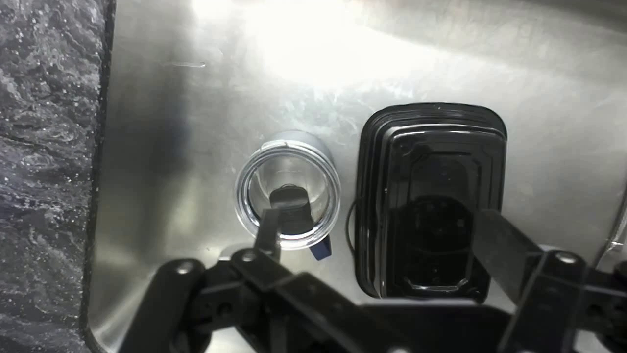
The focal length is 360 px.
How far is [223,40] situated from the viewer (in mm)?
365

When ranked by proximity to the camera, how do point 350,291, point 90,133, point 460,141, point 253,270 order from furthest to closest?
point 350,291, point 460,141, point 90,133, point 253,270

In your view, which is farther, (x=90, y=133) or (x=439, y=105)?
(x=439, y=105)

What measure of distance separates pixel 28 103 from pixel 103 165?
6.2cm

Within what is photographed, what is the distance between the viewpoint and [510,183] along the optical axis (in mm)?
390

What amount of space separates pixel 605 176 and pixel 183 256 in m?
0.473

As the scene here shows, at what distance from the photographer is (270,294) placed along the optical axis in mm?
94

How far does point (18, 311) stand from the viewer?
0.291 meters

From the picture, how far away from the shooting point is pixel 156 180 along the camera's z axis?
0.376 metres

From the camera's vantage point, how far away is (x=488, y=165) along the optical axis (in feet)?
1.118

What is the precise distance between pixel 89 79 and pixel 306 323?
0.795ft

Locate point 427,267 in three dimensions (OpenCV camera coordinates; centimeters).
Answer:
(11.8, 9.3, 37.1)

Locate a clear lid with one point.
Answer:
(289, 200)

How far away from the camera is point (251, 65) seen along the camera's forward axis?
1.222 feet

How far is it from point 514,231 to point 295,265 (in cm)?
32.1

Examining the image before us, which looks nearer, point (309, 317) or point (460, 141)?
point (309, 317)

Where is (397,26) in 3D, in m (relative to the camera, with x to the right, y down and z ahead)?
(0.085, -0.151, 0.359)

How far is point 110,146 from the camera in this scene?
271 millimetres
